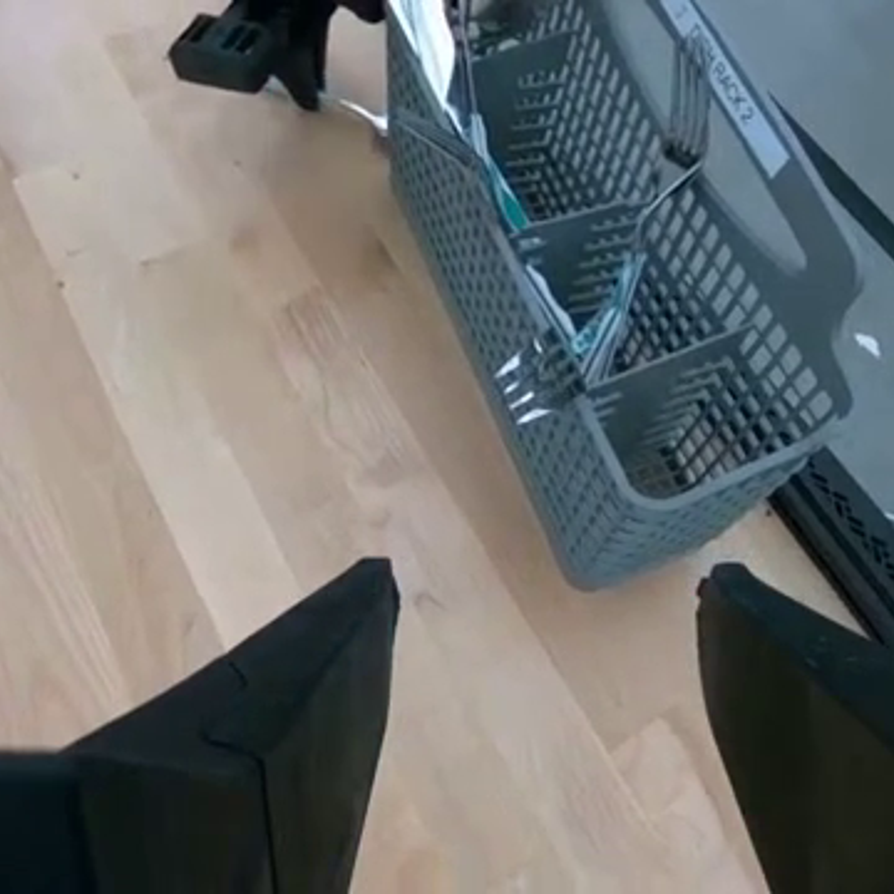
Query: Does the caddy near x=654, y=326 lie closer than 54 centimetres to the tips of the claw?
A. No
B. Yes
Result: B
